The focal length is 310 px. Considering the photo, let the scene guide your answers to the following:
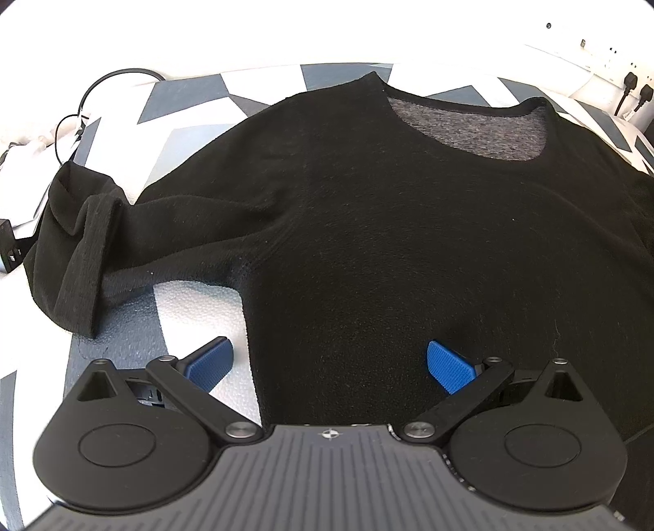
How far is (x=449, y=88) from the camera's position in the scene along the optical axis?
0.275 meters

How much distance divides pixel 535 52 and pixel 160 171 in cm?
48.4

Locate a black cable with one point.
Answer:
(89,90)

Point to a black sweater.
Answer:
(388, 229)

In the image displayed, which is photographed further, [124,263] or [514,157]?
[514,157]

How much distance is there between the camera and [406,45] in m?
0.290

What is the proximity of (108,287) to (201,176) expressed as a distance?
10.5 cm

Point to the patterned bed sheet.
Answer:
[196,302]

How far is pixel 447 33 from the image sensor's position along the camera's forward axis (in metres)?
0.269

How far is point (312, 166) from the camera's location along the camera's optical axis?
20.7 cm

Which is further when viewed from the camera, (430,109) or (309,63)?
(309,63)

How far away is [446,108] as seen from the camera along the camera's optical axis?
0.809ft

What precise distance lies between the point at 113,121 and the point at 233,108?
15.9 centimetres

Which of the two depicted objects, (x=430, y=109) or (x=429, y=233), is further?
(x=430, y=109)

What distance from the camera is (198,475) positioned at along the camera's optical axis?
0.144 feet

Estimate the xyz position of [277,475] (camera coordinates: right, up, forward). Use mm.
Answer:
(-10, -38, 47)

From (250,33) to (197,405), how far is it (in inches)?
14.24

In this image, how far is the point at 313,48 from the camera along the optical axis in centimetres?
28.9

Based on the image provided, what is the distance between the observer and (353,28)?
0.269 m

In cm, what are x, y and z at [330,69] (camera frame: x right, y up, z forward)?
(0.2, 21.8, 28.0)
